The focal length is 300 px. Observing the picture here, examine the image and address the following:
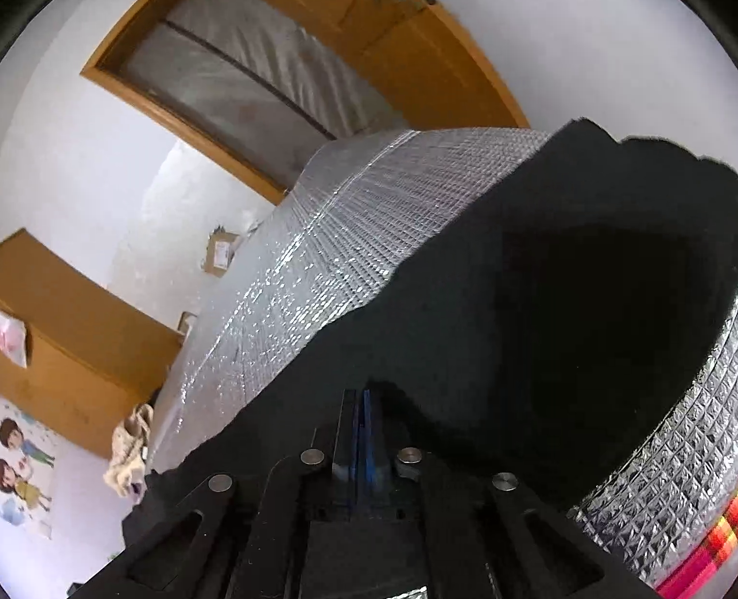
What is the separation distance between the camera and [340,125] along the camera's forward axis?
149.9cm

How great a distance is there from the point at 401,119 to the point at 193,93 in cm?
120.4

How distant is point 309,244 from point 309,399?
7.88 inches

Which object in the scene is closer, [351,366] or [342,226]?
[351,366]

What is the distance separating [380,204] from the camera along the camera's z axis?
26.0 cm

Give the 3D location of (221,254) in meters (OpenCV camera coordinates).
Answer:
(-0.677, -0.217, 1.255)

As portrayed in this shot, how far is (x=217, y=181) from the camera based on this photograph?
1209mm

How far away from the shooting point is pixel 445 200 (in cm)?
19.6

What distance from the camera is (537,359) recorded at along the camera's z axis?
10.0 cm

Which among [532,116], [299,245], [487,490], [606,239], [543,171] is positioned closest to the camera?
[487,490]

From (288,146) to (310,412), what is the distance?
1641 mm

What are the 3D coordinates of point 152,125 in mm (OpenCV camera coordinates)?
(-990, -834, 938)

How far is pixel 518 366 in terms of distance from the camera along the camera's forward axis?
104mm

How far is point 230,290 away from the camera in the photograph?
539mm

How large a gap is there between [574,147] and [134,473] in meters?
1.299

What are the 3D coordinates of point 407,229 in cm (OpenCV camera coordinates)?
(2.7, -5.0, 20.8)

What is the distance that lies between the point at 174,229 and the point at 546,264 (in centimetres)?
157.3

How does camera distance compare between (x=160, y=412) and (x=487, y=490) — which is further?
(x=160, y=412)

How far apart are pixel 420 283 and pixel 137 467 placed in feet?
3.948

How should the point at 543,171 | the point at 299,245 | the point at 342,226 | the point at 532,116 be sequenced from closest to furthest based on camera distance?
the point at 543,171 < the point at 342,226 < the point at 299,245 < the point at 532,116

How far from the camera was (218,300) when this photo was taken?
0.575m

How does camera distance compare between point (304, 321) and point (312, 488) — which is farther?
point (304, 321)

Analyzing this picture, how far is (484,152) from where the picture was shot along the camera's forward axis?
194 mm
